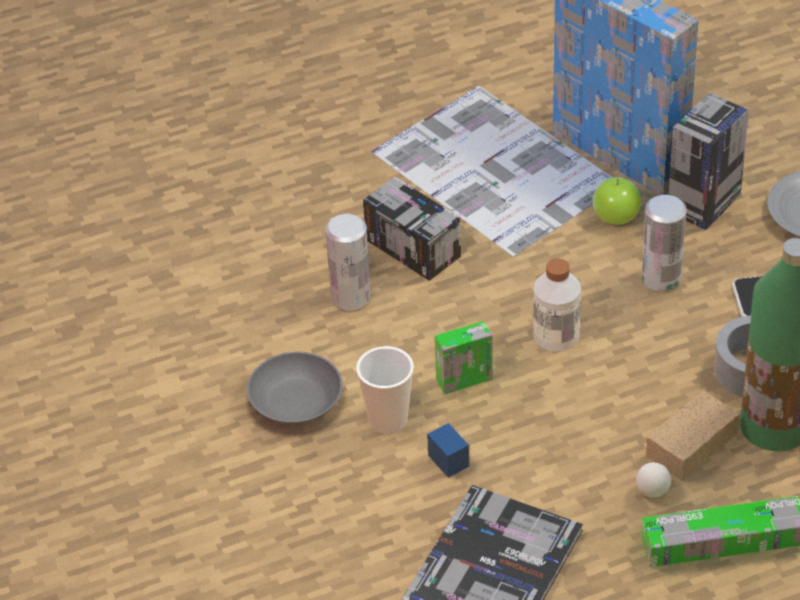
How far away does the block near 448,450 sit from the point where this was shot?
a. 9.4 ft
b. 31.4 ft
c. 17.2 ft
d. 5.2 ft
a. 9.4 ft

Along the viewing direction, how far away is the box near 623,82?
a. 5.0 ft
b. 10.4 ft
b. 10.4 ft

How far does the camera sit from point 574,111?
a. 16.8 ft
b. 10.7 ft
b. 10.7 ft

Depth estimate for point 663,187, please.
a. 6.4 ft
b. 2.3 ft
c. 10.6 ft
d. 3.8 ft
c. 10.6 ft

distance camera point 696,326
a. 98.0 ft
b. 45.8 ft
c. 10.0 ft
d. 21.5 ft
c. 10.0 ft

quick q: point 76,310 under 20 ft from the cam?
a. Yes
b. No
a. Yes

